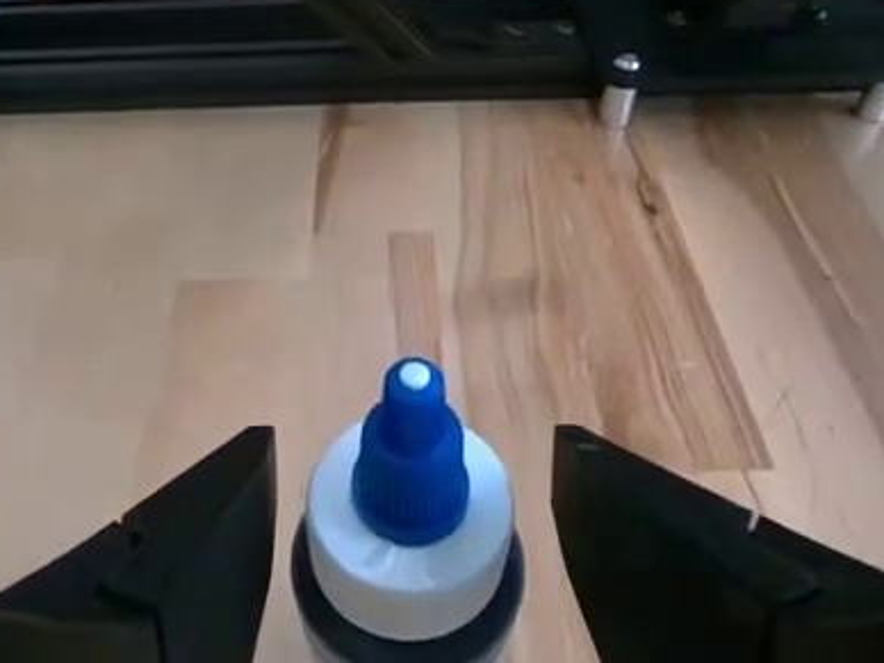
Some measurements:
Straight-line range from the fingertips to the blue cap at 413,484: 25 millimetres.
